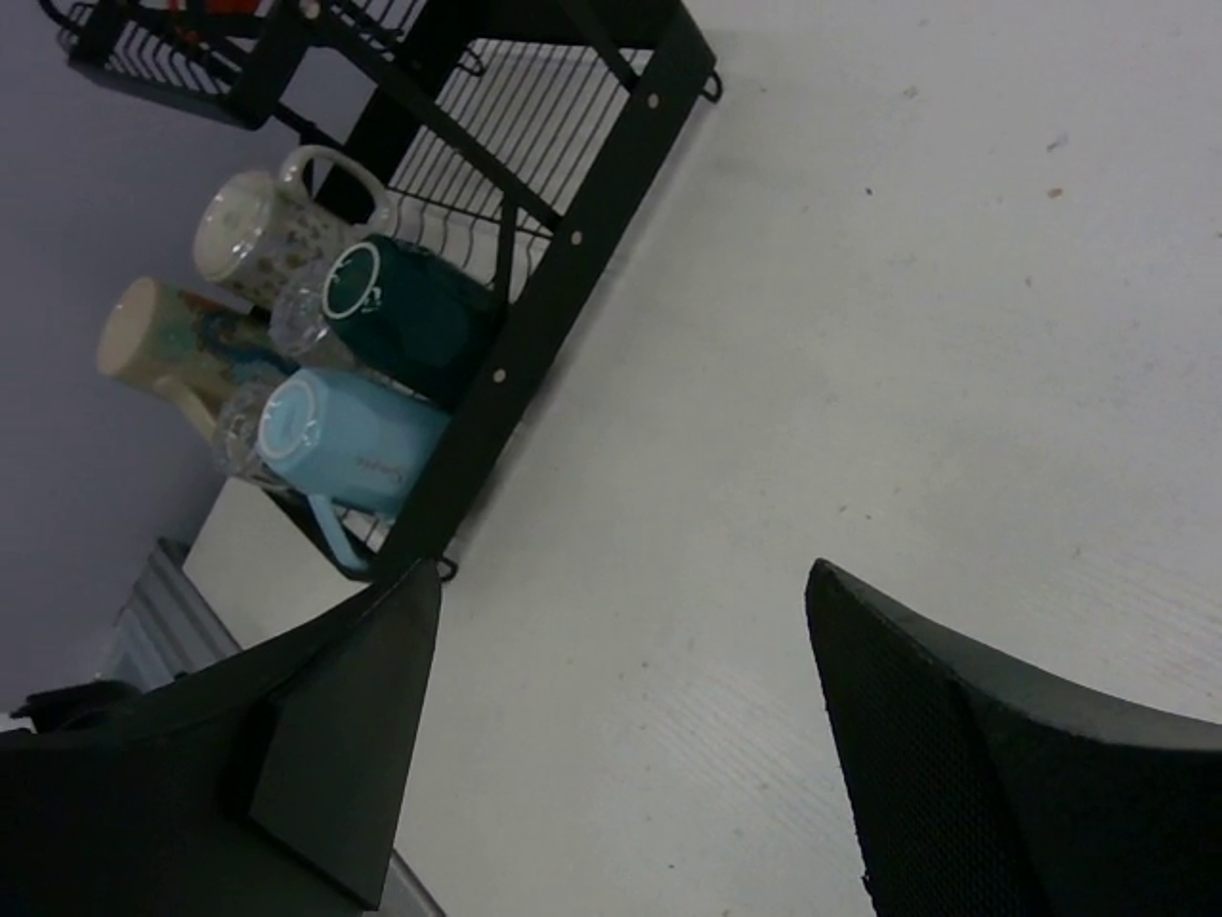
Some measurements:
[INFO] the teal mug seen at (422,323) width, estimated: 4 inches
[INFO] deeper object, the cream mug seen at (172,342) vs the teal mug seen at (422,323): The cream mug
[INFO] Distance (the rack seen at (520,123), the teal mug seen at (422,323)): 10 inches
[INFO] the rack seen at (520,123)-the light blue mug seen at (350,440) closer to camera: The light blue mug
